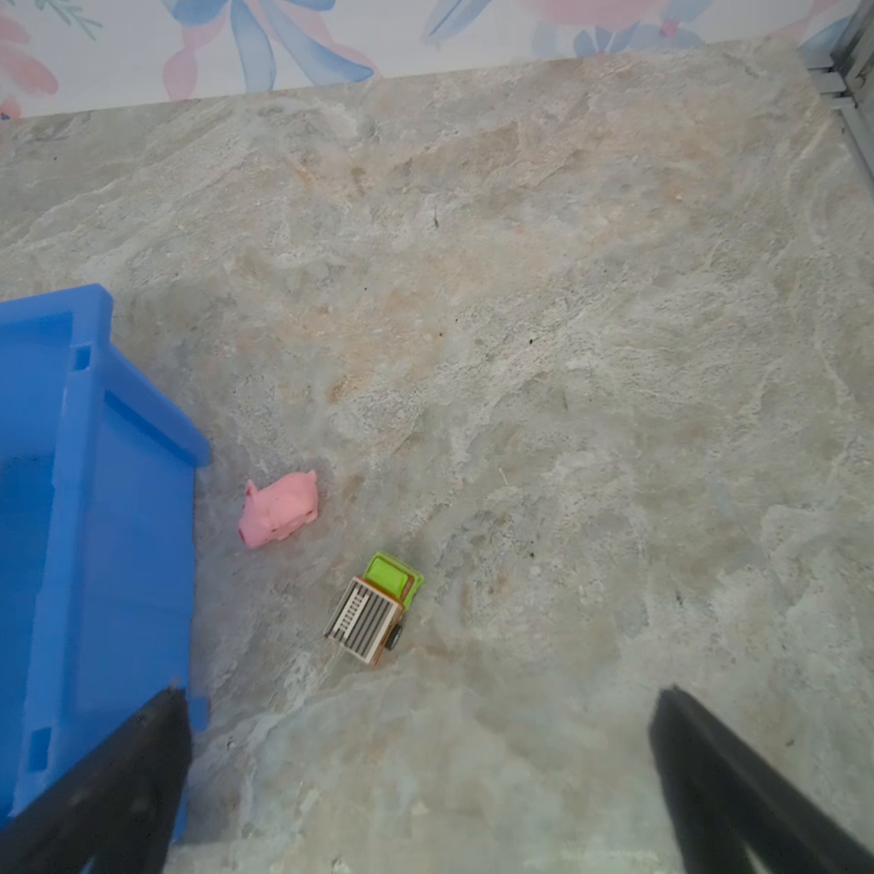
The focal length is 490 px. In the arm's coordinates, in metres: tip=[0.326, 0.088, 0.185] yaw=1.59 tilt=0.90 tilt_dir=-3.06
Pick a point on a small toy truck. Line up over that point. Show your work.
Small toy truck: at (376, 609)
Spot straight below the gripper: (445, 689)
Error right in the image ~ -0.031 m
Error up in the image ~ 0.034 m
Image right, in the arm's axes = (cos(yaw), sin(yaw)) = (cos(1.59), sin(1.59)) = (-0.019, 1.000)
Image up, in the arm's axes = (-sin(yaw), cos(yaw)) = (-1.000, -0.019)
Move = error right * image right + error up * image up = -0.031 * (-0.019, 1.000) + 0.034 * (-1.000, -0.019) = (-0.033, -0.032) m
New position = tip + move = (0.326, 0.088) + (-0.033, -0.032) = (0.293, 0.056) m
Length of the move = sqrt((-0.033)**2 + (-0.032)**2) = 0.046 m
Lined up before moving (within 0.02 m)? 0.046 >= 0.02, so no
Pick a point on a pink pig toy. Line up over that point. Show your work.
Pink pig toy: at (281, 507)
Spot straight below the gripper: (445, 689)
Error right in the image ~ -0.085 m
Error up in the image ~ 0.084 m
Image right, in the arm's axes = (cos(yaw), sin(yaw)) = (cos(1.59), sin(1.59)) = (-0.019, 1.000)
Image up, in the arm's axes = (-sin(yaw), cos(yaw)) = (-1.000, -0.019)
Move = error right * image right + error up * image up = -0.085 * (-0.019, 1.000) + 0.084 * (-1.000, -0.019) = (-0.082, -0.087) m
New position = tip + move = (0.326, 0.088) + (-0.082, -0.087) = (0.244, 0.001) m
Length of the move = sqrt((-0.082)**2 + (-0.087)**2) = 0.120 m
Lined up before moving (within 0.02 m)? 0.120 >= 0.02, so no
